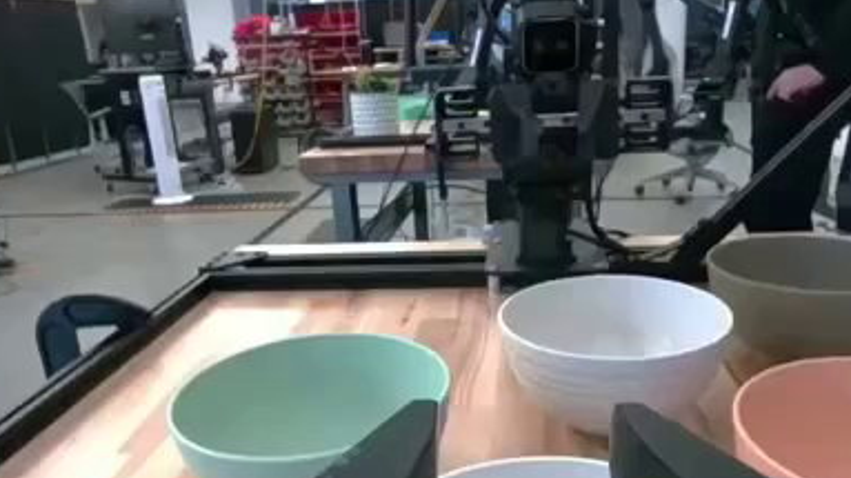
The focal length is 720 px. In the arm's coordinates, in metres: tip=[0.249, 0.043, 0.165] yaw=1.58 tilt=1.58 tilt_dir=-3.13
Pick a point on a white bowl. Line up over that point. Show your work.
White bowl: pixel (612, 339)
Going straight down, the gripper lands: below the image
Error right in the image: about 0.084 m
Error up in the image: about 0.397 m
Image right, in the arm's axes = (cos(yaw), sin(yaw)) = (cos(1.58), sin(1.58)) = (-0.009, 1.000)
Image up, in the arm's axes = (-sin(yaw), cos(yaw)) = (-1.000, -0.009)
Move = error right * image right + error up * image up = 0.084 * (-0.009, 1.000) + 0.397 * (-1.000, -0.009) = (-0.398, 0.080) m
Goal = tip + move = (0.249, 0.043) + (-0.398, 0.080) = (-0.149, 0.123) m
Distance to move = sqrt((-0.398)^2 + 0.080^2) = 0.406 m
Lined up before moving (within 0.02 m)? 0.406 >= 0.02, so no
